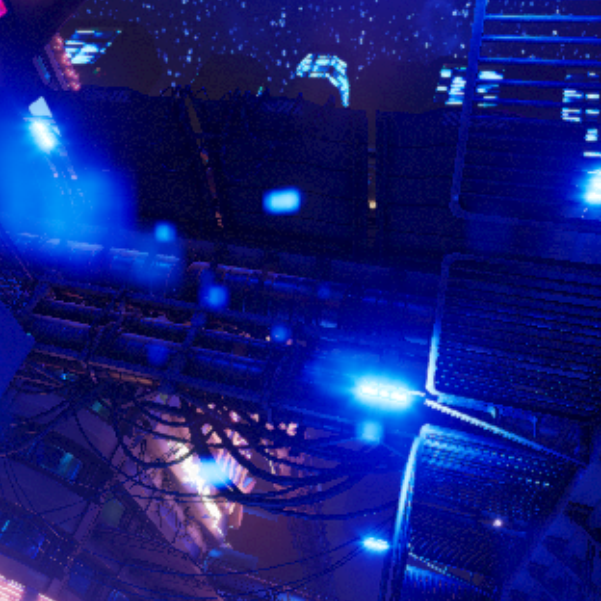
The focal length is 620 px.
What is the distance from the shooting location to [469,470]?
10634 millimetres

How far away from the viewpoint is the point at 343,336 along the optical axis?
1518cm

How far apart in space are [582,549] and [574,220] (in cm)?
749

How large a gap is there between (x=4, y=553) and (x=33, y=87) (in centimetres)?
4433

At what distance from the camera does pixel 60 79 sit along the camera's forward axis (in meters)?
64.1

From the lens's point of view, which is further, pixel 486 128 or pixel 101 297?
pixel 101 297

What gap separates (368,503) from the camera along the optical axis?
79.6 meters

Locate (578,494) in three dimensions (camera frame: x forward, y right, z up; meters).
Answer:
(9.32, 4.02, -2.85)

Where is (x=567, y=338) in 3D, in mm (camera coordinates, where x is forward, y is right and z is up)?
(14833, 6095, -894)

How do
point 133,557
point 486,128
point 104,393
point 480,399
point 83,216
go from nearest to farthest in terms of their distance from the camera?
point 480,399 → point 486,128 → point 104,393 → point 83,216 → point 133,557

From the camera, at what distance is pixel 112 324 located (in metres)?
16.4

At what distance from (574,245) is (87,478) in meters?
19.7

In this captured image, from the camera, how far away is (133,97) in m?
14.8

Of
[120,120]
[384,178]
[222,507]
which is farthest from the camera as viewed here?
[222,507]

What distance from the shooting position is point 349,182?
15171 mm

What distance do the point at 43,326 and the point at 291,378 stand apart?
726 cm

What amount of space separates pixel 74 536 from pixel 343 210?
647 inches

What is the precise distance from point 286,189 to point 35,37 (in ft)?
150

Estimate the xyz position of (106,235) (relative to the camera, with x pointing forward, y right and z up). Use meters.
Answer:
(18.81, -6.10, 1.99)

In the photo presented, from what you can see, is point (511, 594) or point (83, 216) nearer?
point (511, 594)

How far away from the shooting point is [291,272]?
57.9 feet

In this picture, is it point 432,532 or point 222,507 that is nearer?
point 432,532

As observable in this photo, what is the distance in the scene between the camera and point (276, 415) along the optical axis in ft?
48.6
